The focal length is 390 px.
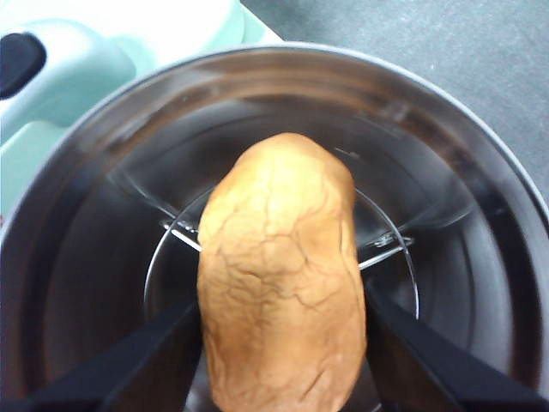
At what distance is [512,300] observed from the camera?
0.352 feet

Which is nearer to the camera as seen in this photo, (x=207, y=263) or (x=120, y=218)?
(x=207, y=263)

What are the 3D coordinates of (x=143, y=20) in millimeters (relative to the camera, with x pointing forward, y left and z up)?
(156, 55, 74)

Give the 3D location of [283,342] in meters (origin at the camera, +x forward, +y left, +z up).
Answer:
(0.101, -0.001, -0.036)

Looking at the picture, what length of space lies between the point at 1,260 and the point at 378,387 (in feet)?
0.337

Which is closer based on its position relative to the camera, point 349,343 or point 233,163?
point 349,343

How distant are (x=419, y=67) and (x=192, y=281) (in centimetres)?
19.4

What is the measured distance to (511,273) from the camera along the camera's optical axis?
4.19 inches

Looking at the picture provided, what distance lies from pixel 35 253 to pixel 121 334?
0.049 metres

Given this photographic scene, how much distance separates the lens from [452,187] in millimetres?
113

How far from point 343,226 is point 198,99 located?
5.3 cm

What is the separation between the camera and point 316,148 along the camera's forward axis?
0.371 feet

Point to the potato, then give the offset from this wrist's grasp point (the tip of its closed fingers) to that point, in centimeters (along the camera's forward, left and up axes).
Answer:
[279, 274], offset (-2.2, 0.2, 1.1)

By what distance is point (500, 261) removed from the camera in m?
0.109

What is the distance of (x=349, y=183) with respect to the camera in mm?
114

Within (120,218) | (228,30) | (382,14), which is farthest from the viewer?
(382,14)

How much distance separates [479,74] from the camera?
0.248 m

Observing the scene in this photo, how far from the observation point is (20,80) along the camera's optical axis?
113 millimetres
